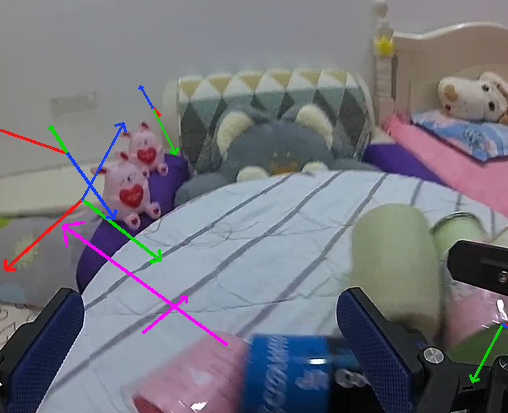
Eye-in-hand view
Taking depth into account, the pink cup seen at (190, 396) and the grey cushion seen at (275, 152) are 784 millimetres apart.
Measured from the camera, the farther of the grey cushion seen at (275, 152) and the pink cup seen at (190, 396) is the grey cushion.
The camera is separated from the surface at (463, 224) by 226 millimetres.
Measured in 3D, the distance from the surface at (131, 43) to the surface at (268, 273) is 1075 millimetres.
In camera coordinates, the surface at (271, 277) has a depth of 277 millimetres.
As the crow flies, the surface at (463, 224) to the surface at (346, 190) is 199 millimetres.
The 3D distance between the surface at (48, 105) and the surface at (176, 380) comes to 1353 millimetres.
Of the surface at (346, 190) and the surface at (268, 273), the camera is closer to the surface at (268, 273).
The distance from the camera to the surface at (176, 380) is 130 millimetres.
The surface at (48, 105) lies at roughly 1054 millimetres from the camera.
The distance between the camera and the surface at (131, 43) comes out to 974 millimetres.
